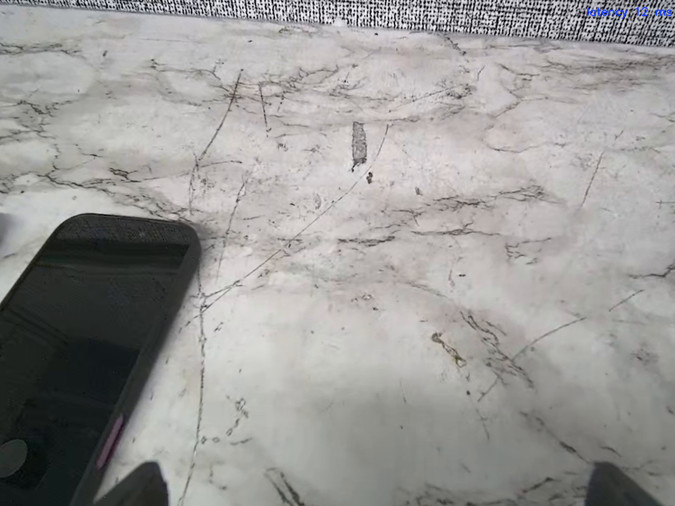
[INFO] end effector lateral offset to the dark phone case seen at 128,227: 12.6 cm to the left
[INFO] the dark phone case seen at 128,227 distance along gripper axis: 14.2 cm
